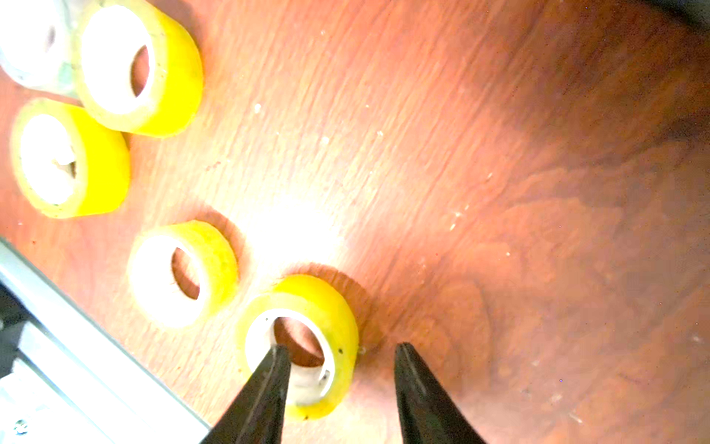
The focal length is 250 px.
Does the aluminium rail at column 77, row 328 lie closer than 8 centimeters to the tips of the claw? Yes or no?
no
